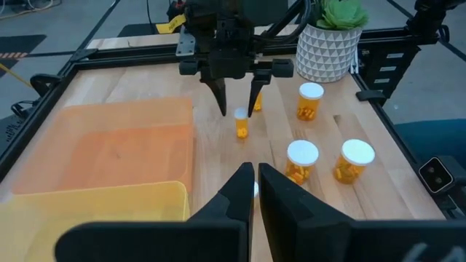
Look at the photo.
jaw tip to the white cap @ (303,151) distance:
25.4 cm
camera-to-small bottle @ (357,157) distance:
33.5 cm
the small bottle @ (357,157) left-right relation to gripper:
right
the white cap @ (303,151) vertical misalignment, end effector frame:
down 8.9 cm
